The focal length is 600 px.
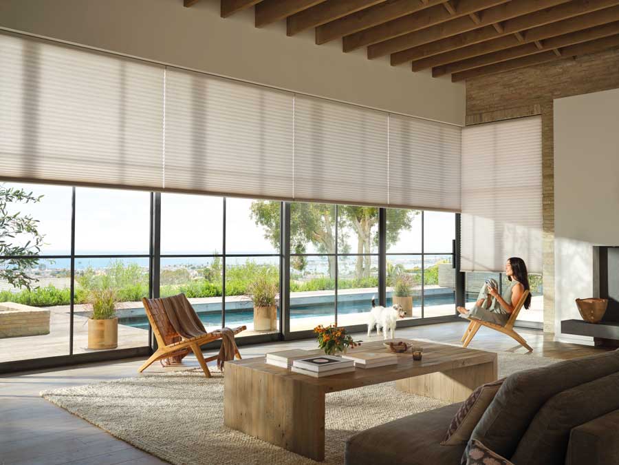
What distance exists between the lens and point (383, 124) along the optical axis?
8.32m

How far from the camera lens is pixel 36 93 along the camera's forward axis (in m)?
5.41

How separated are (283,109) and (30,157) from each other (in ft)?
9.70

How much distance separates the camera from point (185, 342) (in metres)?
5.49

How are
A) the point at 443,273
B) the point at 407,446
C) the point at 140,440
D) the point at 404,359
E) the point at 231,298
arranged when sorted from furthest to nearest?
the point at 231,298
the point at 443,273
the point at 404,359
the point at 140,440
the point at 407,446

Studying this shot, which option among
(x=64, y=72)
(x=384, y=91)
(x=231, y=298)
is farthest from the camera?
(x=231, y=298)

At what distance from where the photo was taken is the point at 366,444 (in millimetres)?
2656

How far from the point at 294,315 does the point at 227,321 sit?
5.49 metres

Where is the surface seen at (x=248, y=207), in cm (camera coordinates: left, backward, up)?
(158, -1551, 64)

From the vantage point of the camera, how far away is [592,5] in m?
6.25

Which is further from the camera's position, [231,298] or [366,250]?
[231,298]

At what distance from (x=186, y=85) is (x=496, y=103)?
16.1 ft

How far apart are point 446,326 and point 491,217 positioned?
180 cm

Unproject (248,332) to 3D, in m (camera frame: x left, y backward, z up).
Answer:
(0.78, -7.64, -1.27)

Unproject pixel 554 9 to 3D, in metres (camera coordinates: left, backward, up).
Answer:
(-2.68, -6.55, 2.44)

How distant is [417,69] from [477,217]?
2451mm

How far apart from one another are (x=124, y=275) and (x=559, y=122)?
7035 millimetres

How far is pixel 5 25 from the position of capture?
5.14 meters

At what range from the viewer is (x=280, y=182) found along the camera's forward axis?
7152 millimetres

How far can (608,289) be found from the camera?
7.60 meters

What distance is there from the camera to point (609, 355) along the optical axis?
8.21 ft

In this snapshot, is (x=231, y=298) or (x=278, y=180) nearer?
(x=278, y=180)

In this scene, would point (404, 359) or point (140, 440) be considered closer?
point (140, 440)
